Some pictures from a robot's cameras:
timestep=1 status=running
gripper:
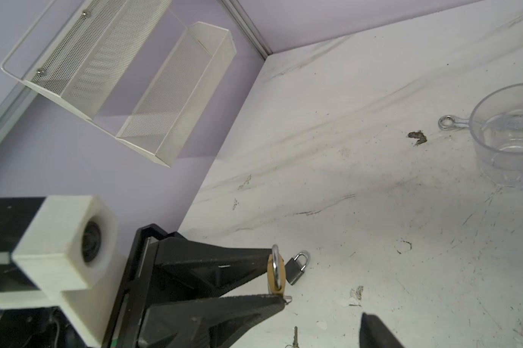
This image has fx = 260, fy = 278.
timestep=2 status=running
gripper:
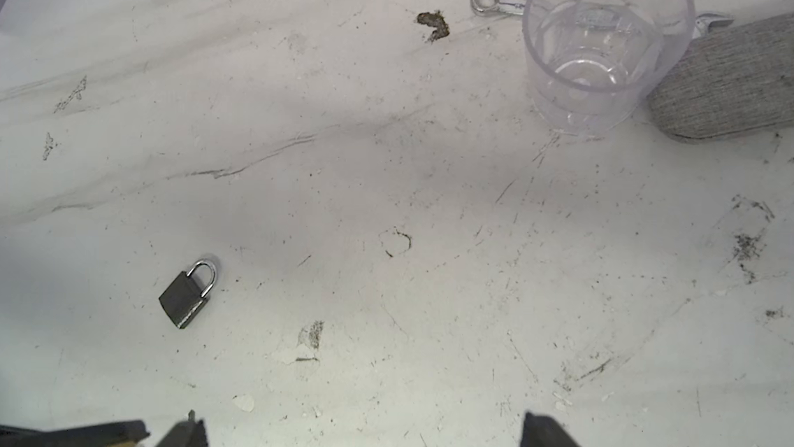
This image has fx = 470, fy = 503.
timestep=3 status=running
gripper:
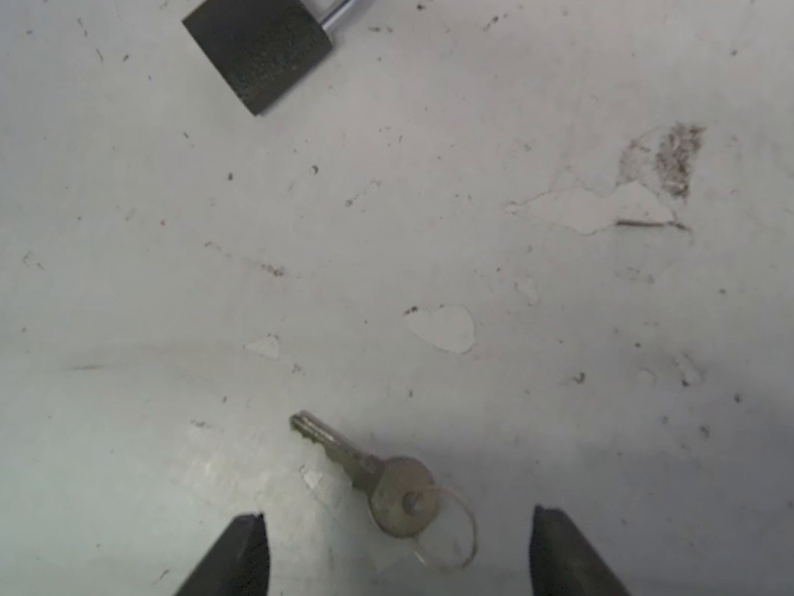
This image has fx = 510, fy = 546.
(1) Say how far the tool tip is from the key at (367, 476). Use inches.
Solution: 1.1
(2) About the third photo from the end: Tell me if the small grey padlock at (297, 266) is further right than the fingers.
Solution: Yes.
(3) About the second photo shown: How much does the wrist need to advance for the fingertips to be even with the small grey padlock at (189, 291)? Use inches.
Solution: 9.2
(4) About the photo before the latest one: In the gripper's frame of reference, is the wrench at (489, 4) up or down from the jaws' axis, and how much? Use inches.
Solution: up: 1.2
